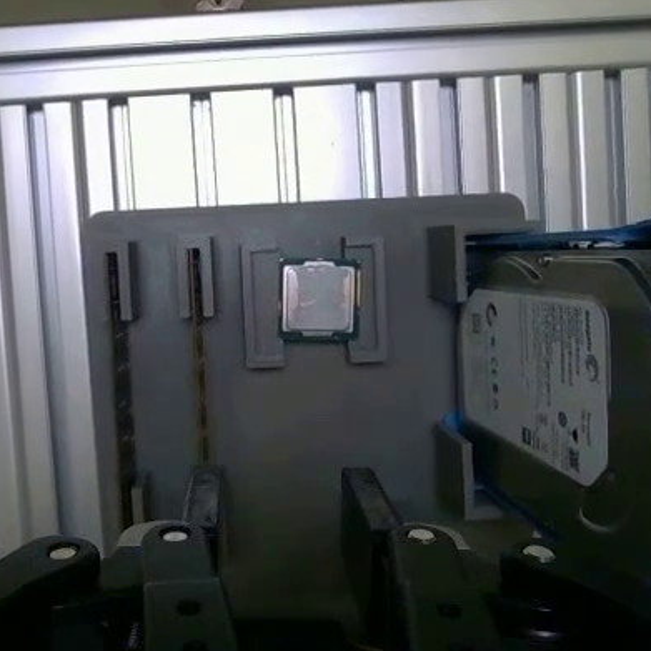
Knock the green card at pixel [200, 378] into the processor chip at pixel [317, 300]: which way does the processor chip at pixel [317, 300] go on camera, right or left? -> right
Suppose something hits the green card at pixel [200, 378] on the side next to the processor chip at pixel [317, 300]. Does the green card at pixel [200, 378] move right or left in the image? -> left
